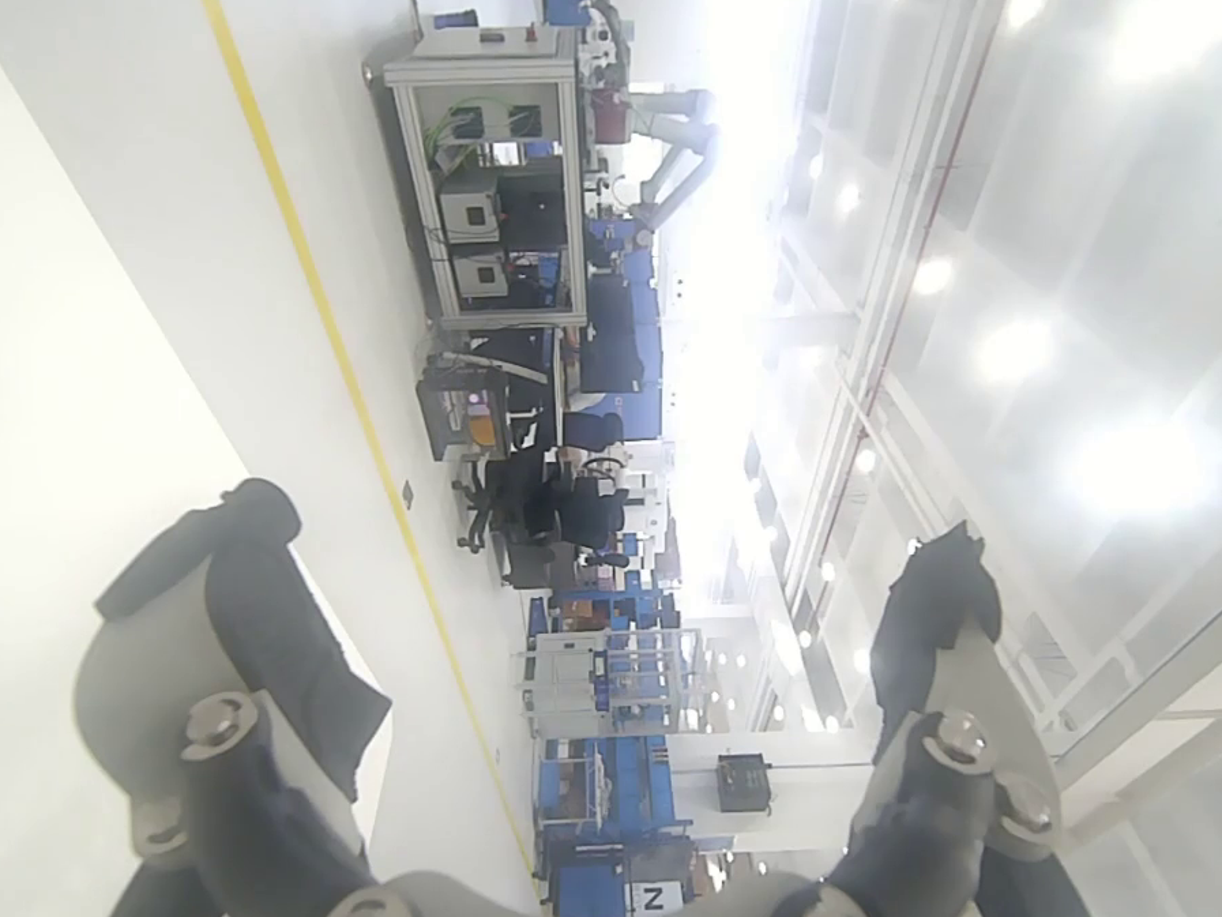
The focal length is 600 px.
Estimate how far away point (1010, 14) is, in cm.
469.5
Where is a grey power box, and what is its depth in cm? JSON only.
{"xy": [467, 198], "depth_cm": 307.5}
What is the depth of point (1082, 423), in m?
4.66
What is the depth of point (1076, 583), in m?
4.92
